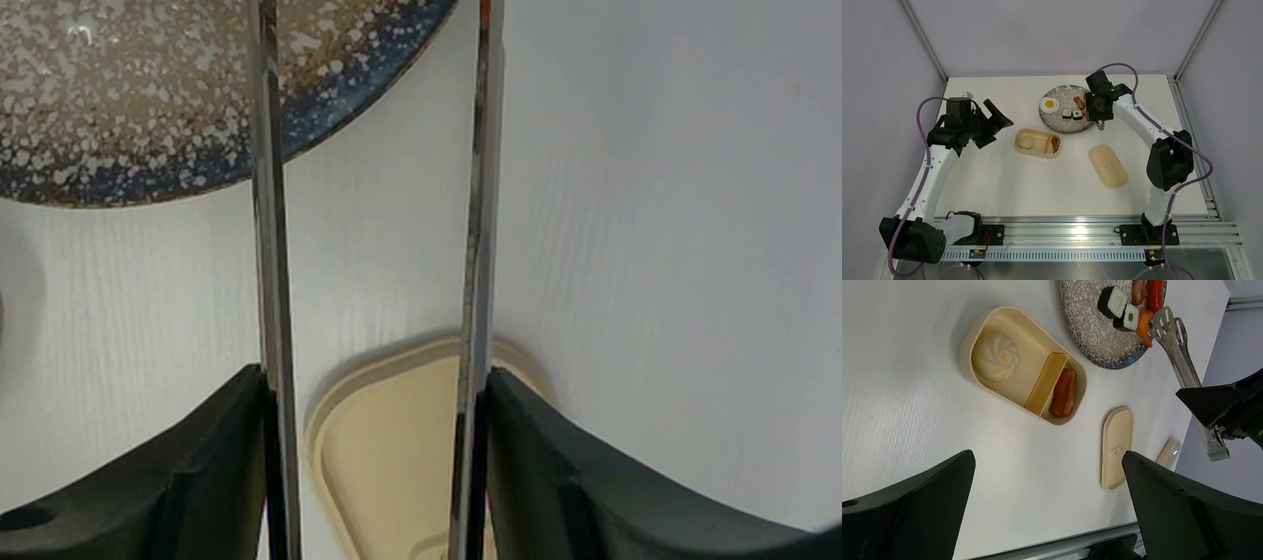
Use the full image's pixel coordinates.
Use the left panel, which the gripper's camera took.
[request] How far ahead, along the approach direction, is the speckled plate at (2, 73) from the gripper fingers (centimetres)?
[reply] The speckled plate at (2, 73): 13.1 centimetres.
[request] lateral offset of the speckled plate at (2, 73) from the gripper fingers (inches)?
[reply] About 4.9 inches to the left, I think.
